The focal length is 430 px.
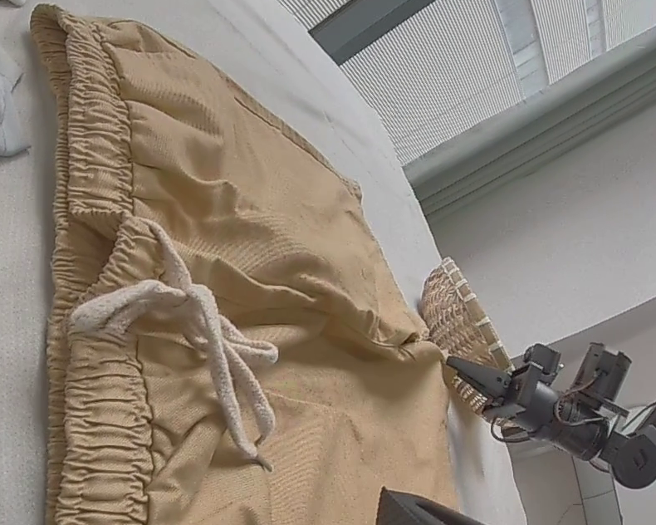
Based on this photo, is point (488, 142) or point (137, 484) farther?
point (488, 142)

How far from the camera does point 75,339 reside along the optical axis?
119 mm

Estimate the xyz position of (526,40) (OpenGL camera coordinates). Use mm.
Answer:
(828, 846, -1633)

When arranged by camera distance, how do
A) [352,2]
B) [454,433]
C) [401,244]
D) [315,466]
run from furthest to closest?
[352,2]
[401,244]
[454,433]
[315,466]

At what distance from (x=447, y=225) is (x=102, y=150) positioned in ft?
7.42

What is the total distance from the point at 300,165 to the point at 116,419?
0.35m

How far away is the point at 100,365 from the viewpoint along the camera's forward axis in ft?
0.40

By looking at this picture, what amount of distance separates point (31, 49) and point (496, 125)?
1968mm

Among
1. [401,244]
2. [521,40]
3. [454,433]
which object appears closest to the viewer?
[454,433]

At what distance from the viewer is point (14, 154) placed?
0.14 meters

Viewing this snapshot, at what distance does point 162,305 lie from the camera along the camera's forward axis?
143 mm

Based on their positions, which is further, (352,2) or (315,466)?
(352,2)

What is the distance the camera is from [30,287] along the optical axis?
12.8cm

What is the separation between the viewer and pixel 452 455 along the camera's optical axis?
0.52 meters

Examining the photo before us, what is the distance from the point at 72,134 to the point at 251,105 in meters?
0.26

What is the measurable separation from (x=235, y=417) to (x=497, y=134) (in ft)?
6.47

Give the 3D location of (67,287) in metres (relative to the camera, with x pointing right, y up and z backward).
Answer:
(-0.090, -0.008, -0.132)

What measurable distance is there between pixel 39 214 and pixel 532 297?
7.313 feet

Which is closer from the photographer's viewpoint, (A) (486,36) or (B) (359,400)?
(B) (359,400)

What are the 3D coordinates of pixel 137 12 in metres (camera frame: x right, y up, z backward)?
(-0.135, 0.202, -0.290)

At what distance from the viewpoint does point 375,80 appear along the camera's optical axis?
5.246ft

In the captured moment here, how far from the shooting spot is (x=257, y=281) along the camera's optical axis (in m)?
0.22

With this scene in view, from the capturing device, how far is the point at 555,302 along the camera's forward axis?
2027mm
